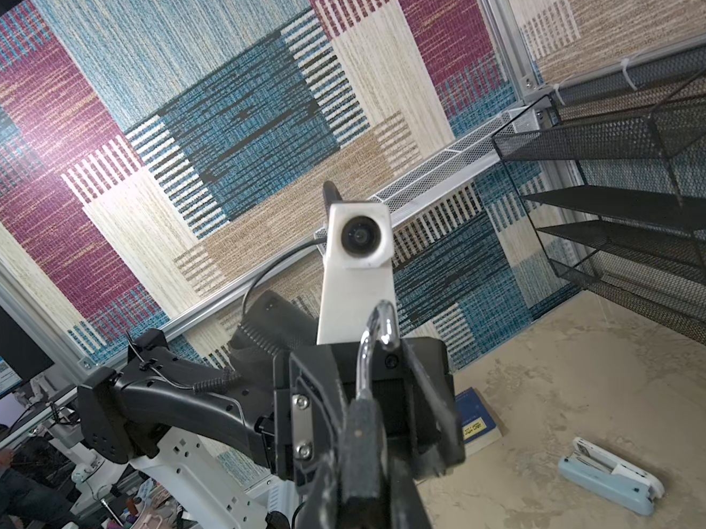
Query: Seen from the camera, does reaching the black padlock from its left put the hand between the stapler and the black padlock?
Result: no
Query: Were the black padlock and the stapler swapped, would the camera then see the stapler to the right or left of the black padlock?
Result: left
Query: Is the claim 'the stapler is nearer the camera than the black padlock' false?
Result: yes
Query: Suppose a sound pulse were emitted from the camera. Which would it hit sooner, the black padlock or the stapler?
Result: the black padlock
